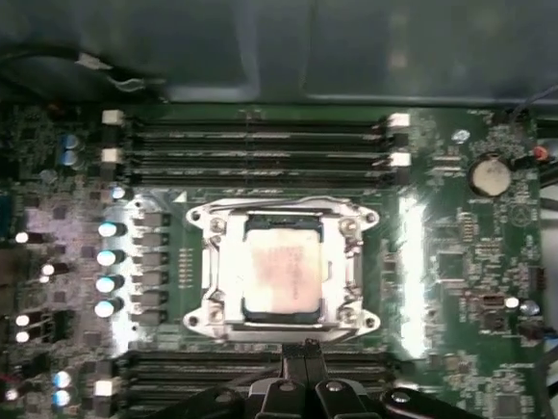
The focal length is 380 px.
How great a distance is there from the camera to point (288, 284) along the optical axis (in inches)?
7.77

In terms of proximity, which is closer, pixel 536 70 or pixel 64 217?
pixel 536 70

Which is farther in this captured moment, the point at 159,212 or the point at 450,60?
the point at 159,212

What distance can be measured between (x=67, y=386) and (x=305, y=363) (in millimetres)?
137

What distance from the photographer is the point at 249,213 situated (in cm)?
20.3

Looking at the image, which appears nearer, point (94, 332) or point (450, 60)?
point (450, 60)

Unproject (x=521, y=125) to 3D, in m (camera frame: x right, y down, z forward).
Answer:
(0.137, -0.047, 0.213)

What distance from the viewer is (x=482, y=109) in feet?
0.702

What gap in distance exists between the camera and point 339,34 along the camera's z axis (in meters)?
0.145

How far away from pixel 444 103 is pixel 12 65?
21.3 centimetres

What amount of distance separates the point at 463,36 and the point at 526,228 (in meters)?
0.121

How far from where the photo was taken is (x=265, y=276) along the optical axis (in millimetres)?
198

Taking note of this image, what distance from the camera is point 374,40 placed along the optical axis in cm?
14.9

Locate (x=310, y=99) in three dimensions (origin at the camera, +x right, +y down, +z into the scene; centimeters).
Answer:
(1.7, -6.0, 20.8)

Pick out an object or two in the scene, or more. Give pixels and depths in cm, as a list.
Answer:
- cpu cover (215, 265): 20.1 cm
- green circuit board (455, 265): 20.7 cm

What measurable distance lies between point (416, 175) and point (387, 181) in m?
0.020

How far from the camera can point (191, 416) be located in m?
0.095

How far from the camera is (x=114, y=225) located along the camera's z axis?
0.198 m
